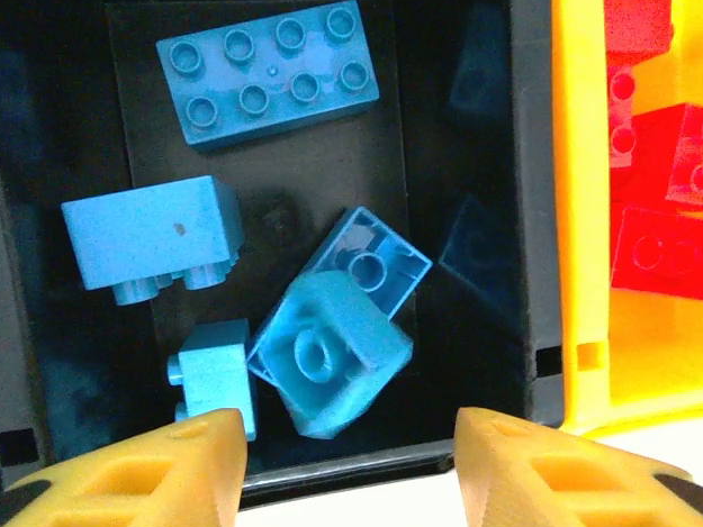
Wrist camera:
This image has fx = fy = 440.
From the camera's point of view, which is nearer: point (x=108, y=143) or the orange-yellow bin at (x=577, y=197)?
the orange-yellow bin at (x=577, y=197)
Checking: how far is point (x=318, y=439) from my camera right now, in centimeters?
~14.2 cm
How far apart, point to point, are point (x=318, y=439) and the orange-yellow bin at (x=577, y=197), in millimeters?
~104 mm
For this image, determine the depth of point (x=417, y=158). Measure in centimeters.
~15.3 cm
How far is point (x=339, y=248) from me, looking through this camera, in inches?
~5.8 in
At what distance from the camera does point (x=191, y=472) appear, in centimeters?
~6.4 cm
